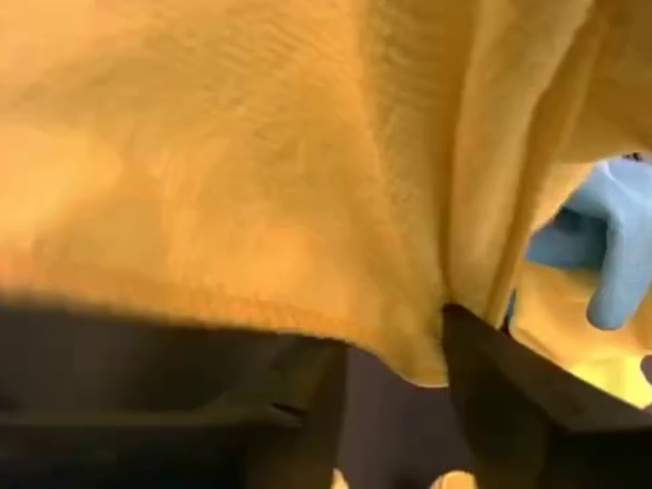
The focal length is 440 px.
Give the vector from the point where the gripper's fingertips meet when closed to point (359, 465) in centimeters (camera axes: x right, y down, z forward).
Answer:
(0.0, 10.2, 13.2)

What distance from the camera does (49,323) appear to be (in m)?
0.220

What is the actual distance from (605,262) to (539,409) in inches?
8.35

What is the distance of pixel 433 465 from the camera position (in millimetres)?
252

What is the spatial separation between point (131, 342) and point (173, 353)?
0.021 m

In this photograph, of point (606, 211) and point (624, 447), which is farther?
point (606, 211)

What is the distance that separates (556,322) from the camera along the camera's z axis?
278 mm

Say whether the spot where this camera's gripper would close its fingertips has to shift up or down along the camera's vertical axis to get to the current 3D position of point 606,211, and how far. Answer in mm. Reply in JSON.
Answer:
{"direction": "up", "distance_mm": 37}

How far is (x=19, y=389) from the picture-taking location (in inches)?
8.13

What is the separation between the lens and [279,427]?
0.153 ft

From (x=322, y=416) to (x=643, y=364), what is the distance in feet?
1.233

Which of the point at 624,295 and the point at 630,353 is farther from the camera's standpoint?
the point at 630,353

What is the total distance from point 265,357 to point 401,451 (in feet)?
0.313

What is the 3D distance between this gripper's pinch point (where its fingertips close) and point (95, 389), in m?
0.174

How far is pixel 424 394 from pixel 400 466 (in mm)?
44

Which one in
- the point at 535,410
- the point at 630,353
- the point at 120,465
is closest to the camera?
the point at 120,465

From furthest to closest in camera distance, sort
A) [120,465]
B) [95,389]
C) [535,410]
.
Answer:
[95,389] > [535,410] > [120,465]

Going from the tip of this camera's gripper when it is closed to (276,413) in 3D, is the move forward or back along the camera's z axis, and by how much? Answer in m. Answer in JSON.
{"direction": "back", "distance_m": 0.051}

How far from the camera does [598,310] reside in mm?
240

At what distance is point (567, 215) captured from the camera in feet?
0.905

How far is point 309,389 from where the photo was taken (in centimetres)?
6.4

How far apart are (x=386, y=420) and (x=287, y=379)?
207 mm

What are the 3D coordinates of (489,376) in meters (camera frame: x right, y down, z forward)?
(0.029, 0.023, 0.075)

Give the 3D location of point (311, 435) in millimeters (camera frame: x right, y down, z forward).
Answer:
(-2, 26, 60)

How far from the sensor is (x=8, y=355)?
210 millimetres

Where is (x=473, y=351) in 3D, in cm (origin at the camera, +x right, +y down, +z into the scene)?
(2.8, 2.0, 8.2)
